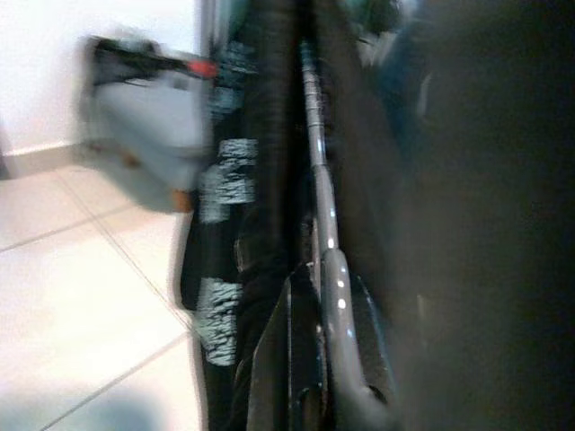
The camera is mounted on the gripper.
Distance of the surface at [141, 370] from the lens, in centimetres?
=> about 85.3 centimetres
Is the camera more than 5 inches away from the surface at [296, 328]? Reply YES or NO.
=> NO
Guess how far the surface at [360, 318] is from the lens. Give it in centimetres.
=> about 7.3 centimetres
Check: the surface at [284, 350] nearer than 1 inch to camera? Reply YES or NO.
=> NO
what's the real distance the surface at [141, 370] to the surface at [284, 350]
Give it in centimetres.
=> about 91.8 centimetres
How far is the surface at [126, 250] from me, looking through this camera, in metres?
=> about 1.070 metres
